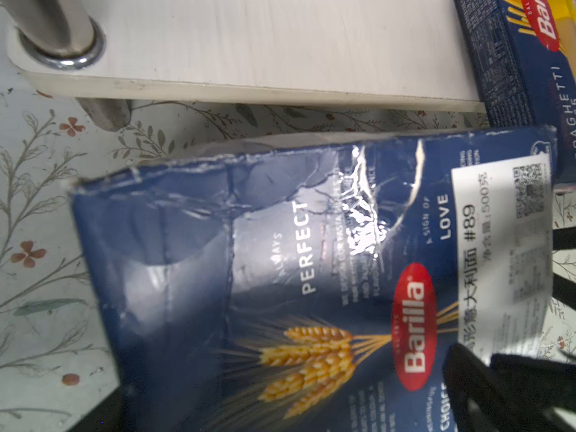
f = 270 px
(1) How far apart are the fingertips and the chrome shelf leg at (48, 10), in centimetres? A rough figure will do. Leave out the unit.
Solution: 16
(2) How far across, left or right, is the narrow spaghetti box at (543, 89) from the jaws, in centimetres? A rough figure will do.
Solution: right by 17
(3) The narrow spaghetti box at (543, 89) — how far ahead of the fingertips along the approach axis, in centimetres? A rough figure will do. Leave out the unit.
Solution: 14
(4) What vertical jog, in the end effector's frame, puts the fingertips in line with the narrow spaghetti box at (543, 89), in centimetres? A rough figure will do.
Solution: up by 7
